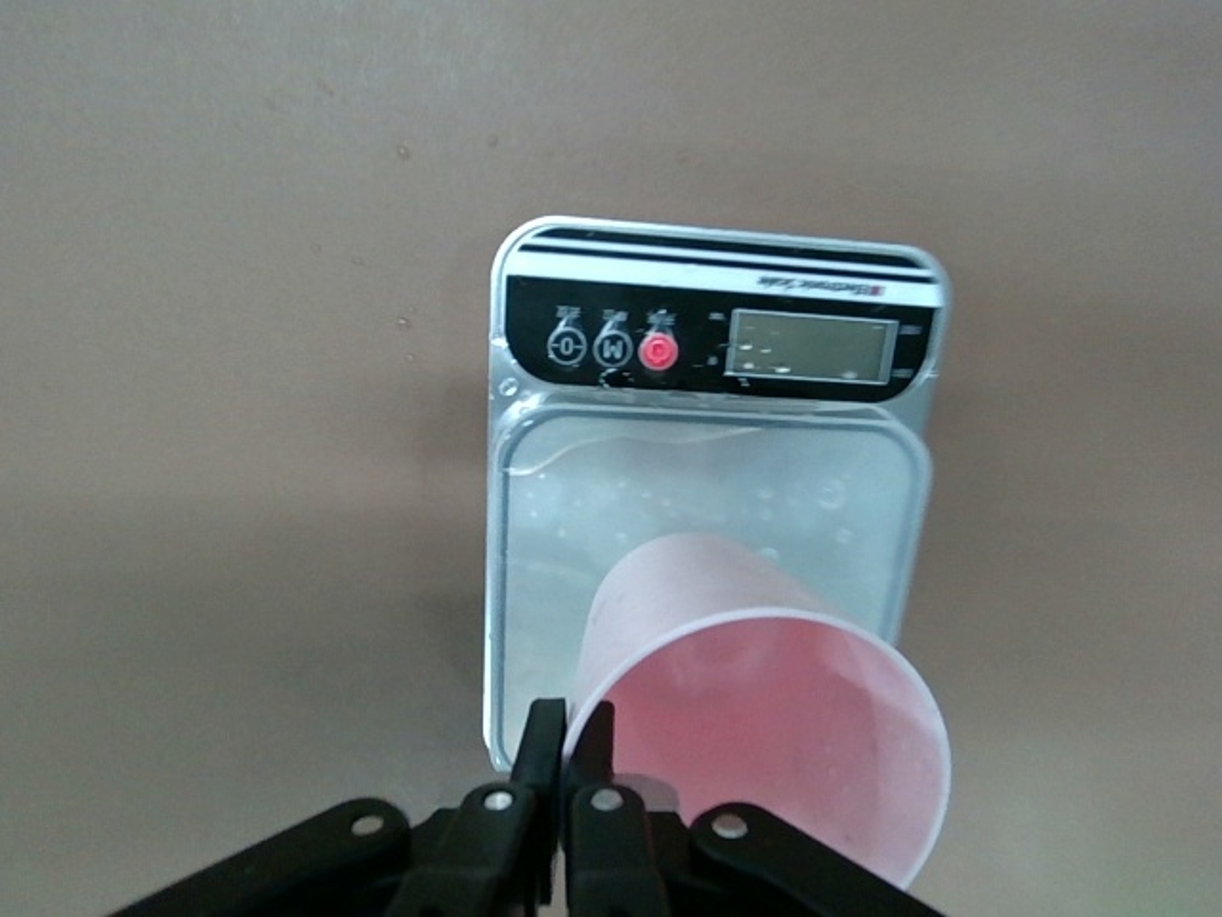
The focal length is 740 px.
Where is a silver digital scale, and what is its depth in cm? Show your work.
Position in the image: (697, 381)
Edges: (489, 493), (924, 499)
Span in pixels = sqrt((924 - 489)^2 + (499 - 493)^2) = 435 px
Real span: about 14.3 cm
Distance = focal length * real span / span in pixels = 740 * 14.3 / 435 = 24.3 cm
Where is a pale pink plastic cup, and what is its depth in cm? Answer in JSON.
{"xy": [749, 696], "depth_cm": 21.9}
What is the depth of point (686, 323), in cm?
23.5
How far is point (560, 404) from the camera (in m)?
0.228
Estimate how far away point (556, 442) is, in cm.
23.3
